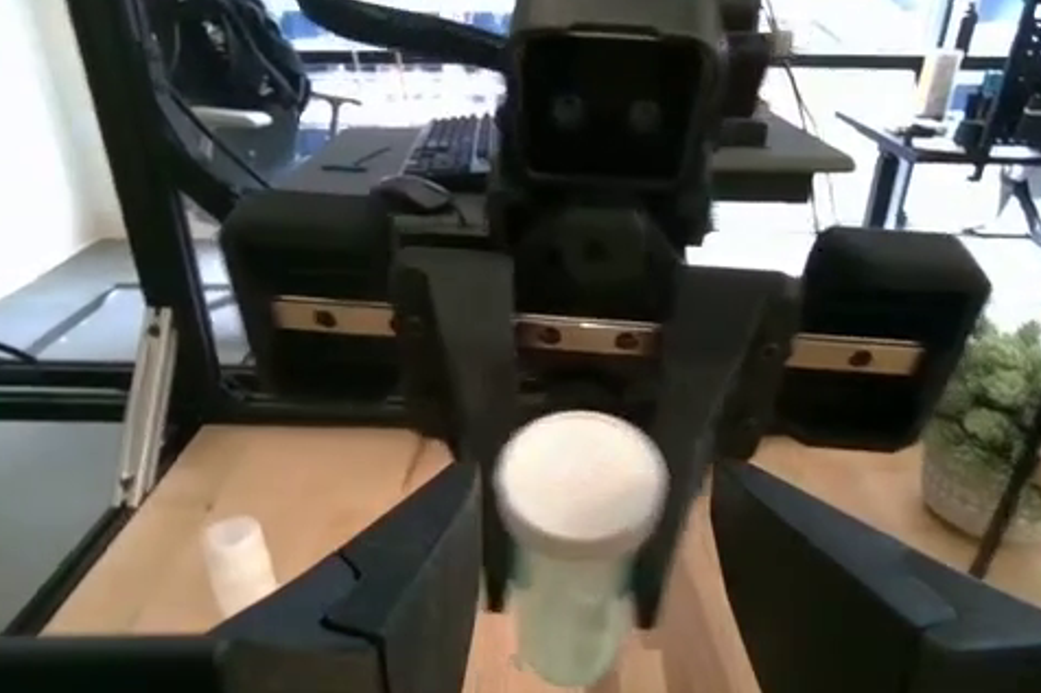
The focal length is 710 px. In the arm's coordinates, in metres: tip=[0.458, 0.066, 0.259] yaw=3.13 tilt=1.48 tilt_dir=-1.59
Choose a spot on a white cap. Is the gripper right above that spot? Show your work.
White cap: at (582, 471)
Spot straight below the gripper: (605, 527)
Gap right in the image ≈ -0.004 m
Gap up in the image ≈ 0.010 m
Image right, in the arm's axes = (cos(yaw), sin(yaw)) = (cos(3.13), sin(3.13)) = (-1.000, 0.012)
Image up, in the arm's axes = (-sin(yaw), cos(yaw)) = (-0.012, -1.000)
Move = gap right · image right + gap up · image up = -0.004 · (-1.000, 0.012) + 0.010 · (-0.012, -1.000) = (0.004, -0.010) m
New position = tip + move = (0.458, 0.066) + (0.004, -0.010) = (0.462, 0.056) m
Distance to move = √(0.004² + (-0.010)²) = 0.011 m
Lined up (within 0.02 m)? 0.011 < 0.02, so yes
